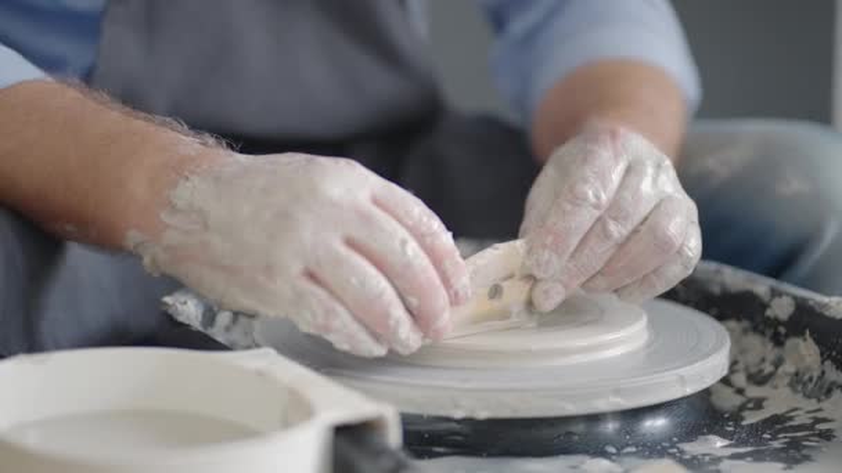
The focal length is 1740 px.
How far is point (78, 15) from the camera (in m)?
1.164
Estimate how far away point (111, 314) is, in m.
1.000
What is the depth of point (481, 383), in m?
0.882
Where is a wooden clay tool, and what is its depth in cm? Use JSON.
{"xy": [495, 292], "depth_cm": 94.1}
